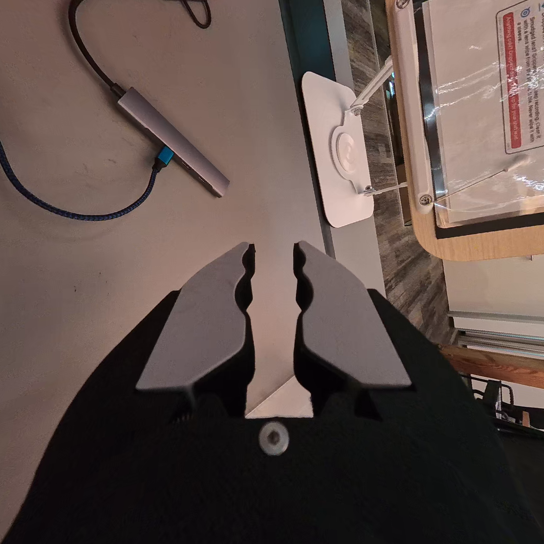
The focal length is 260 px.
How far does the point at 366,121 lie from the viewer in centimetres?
205.8

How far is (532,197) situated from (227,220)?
11.96 inches

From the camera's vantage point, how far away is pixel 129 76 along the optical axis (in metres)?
0.197

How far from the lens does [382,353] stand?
0.072 meters

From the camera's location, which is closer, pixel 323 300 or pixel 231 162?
pixel 323 300

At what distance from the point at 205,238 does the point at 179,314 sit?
167 mm

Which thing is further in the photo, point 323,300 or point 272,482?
point 323,300

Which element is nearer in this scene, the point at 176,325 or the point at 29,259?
the point at 176,325

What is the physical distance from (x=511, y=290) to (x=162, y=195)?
13.807 feet

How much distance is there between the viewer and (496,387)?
1.864 m

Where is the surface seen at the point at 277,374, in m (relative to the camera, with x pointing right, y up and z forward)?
(0.006, -0.119, 0.307)

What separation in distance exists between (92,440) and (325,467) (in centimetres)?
4.8

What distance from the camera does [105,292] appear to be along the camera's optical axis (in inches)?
7.44

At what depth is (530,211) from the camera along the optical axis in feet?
0.810

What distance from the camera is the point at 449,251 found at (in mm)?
285

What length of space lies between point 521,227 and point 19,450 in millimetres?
443

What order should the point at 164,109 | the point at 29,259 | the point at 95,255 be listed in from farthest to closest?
the point at 164,109, the point at 95,255, the point at 29,259

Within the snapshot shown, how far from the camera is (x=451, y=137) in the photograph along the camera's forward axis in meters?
0.253

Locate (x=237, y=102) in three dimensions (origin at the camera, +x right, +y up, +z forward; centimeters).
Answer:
(-3.8, 18.5, 26.7)

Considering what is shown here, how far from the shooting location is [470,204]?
263 mm

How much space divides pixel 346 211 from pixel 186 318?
0.380m

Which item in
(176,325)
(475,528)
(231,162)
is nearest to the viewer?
(475,528)

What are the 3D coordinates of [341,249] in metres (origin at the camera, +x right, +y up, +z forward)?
(0.111, 0.040, 0.407)
